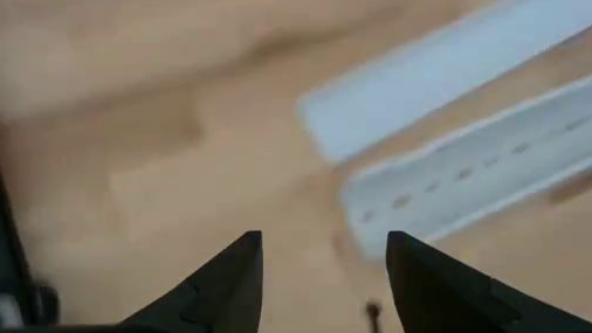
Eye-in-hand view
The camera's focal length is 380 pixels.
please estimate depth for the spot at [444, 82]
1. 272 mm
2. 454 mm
1

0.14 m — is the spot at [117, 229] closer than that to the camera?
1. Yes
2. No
2

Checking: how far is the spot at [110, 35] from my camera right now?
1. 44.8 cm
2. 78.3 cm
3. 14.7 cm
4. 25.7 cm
4

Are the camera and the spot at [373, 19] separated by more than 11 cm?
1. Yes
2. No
1

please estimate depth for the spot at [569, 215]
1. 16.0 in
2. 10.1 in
2

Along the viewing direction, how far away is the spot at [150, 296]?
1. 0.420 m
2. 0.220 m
2

